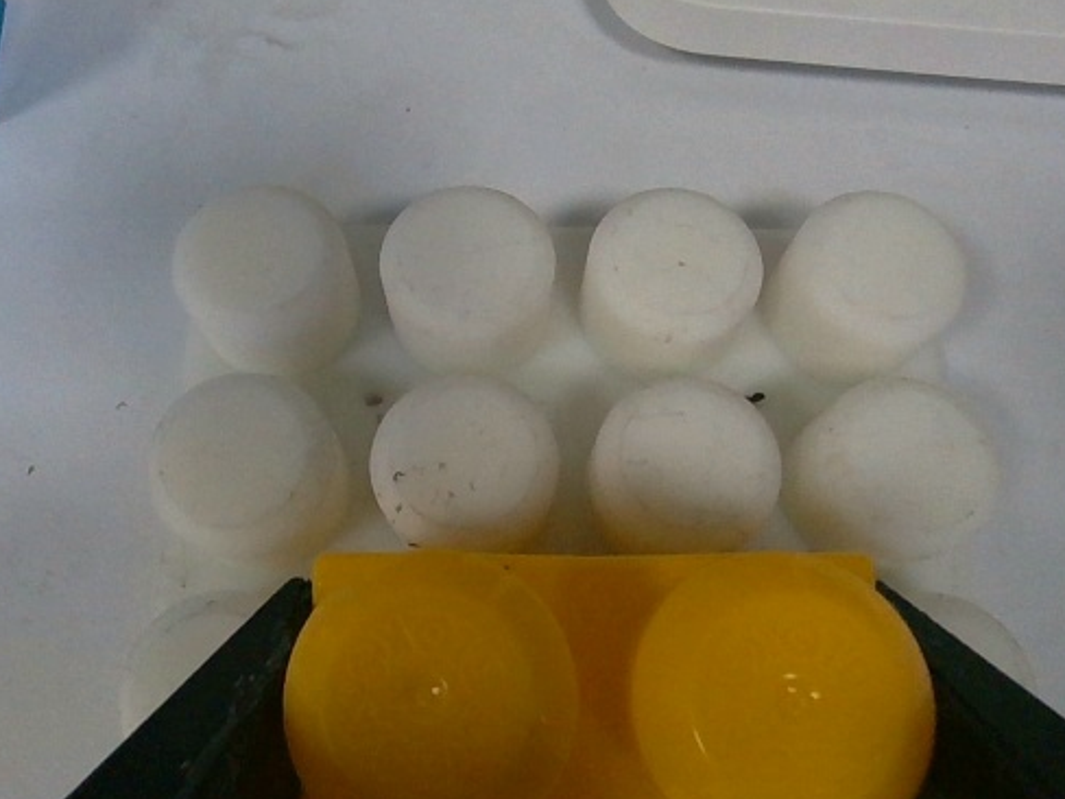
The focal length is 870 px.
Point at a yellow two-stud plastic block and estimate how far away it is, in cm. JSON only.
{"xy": [487, 701], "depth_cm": 7.6}
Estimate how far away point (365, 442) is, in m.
0.139
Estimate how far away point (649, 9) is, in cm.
16.5
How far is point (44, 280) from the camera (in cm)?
15.5
